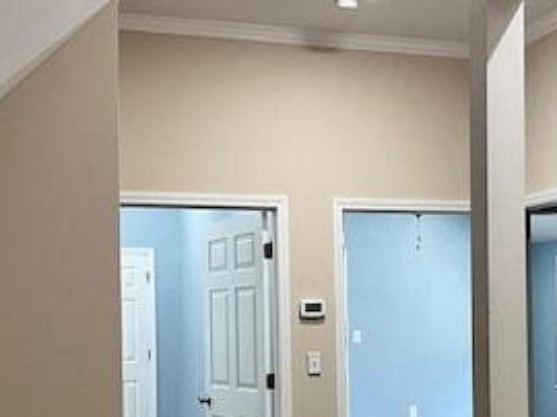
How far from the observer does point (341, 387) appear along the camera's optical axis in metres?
5.06

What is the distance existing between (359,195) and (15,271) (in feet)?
7.76

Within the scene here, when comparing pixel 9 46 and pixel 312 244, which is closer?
pixel 9 46

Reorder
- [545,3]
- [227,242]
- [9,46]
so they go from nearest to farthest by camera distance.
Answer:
[9,46] → [545,3] → [227,242]

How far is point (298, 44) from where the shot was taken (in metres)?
5.18

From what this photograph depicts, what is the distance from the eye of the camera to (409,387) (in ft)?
31.4

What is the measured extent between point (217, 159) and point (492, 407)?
3.26 meters

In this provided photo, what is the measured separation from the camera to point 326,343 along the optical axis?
200 inches

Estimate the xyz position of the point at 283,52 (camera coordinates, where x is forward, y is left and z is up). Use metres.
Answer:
(5.16, -0.04, 0.83)

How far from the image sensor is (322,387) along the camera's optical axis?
5.03m

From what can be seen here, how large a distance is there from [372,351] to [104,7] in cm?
669

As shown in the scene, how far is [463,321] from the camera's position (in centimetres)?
989

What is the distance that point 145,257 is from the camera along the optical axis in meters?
8.99

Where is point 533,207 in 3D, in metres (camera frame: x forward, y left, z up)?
(5.14, -1.42, 0.01)

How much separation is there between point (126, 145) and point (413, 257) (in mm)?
5440

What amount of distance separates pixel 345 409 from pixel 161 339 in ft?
13.6

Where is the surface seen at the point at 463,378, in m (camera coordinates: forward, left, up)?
(9.65, -1.96, -1.80)

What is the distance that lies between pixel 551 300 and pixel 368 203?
5.34 meters

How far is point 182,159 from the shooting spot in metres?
4.93

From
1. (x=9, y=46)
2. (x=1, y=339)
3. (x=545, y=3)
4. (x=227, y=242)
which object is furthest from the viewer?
(x=227, y=242)

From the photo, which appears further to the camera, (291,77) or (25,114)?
(291,77)

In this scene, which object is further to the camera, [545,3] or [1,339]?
[545,3]

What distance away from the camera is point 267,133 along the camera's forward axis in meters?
5.08
